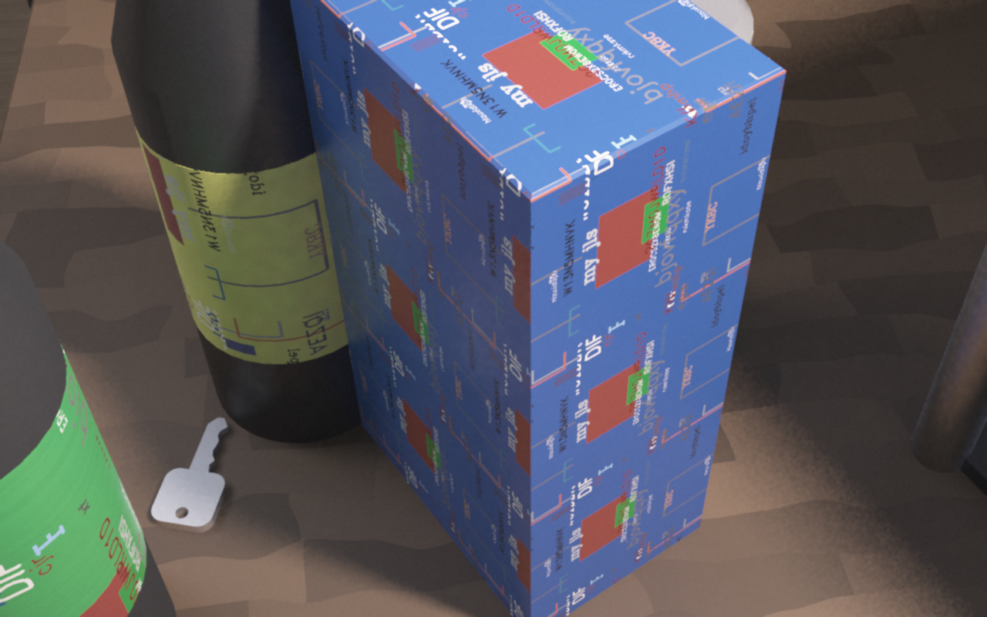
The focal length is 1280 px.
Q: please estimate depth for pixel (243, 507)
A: 38.6 centimetres
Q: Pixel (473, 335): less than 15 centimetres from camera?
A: no
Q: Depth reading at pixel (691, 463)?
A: 34.4 centimetres
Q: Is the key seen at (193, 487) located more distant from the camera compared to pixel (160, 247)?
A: no
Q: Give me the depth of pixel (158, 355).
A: 42.6 centimetres
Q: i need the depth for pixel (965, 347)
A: 35.0 centimetres
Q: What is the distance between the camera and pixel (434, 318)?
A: 30.0 centimetres
